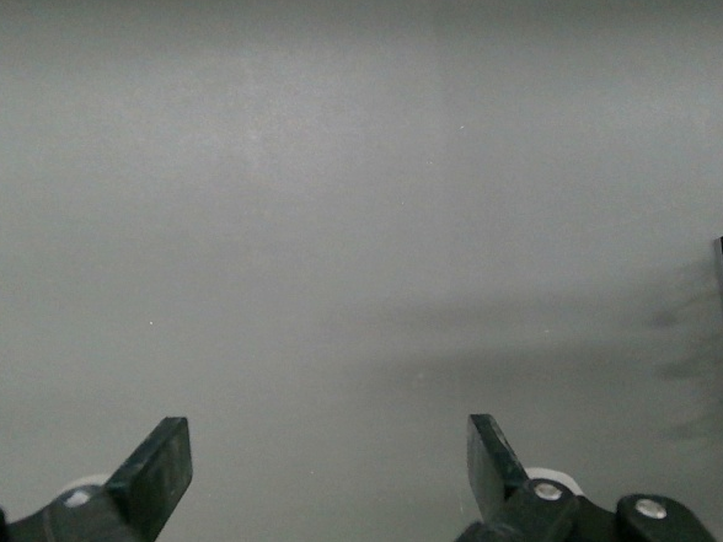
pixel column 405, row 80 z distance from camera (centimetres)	52
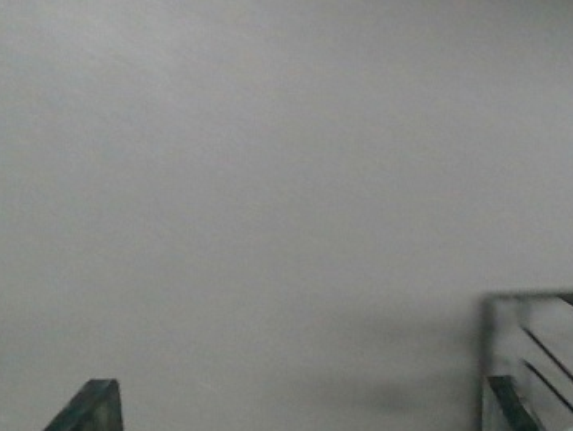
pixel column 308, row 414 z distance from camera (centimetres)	49
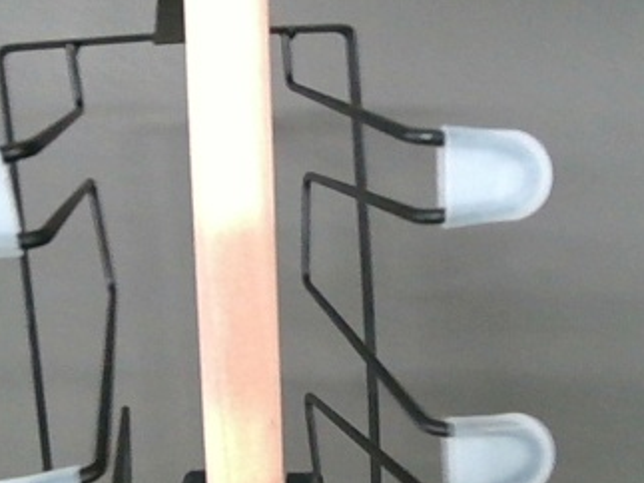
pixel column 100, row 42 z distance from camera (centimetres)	43
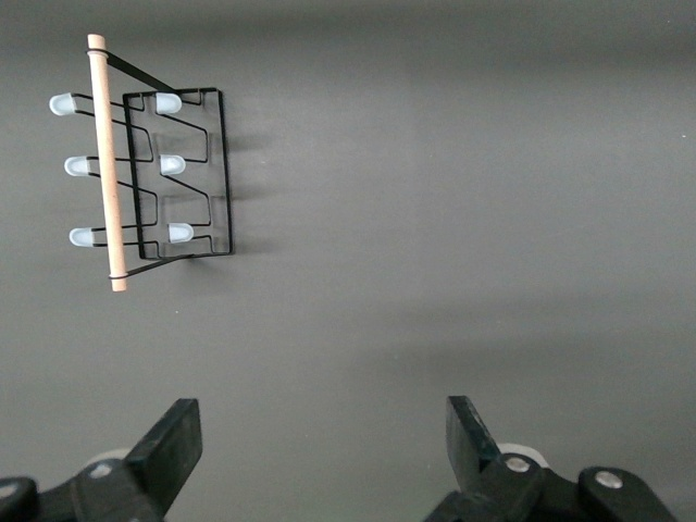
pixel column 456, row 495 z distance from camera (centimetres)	9
